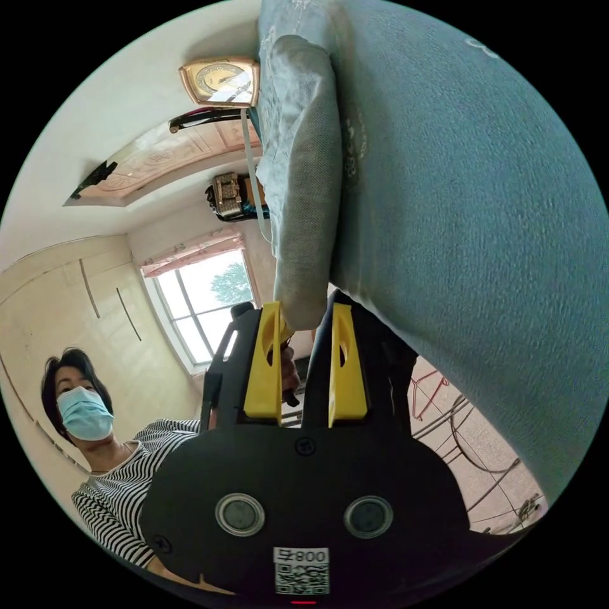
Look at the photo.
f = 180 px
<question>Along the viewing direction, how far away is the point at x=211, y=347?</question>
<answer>Maybe 3.804 m.</answer>
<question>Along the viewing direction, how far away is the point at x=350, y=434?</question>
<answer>Maybe 0.047 m.</answer>
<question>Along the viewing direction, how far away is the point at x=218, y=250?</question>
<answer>Maybe 2.722 m.</answer>
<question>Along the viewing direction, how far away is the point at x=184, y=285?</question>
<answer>Maybe 3.056 m.</answer>
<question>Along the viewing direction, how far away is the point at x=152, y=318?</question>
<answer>Maybe 2.925 m.</answer>
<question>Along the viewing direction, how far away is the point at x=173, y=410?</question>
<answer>Maybe 2.862 m.</answer>
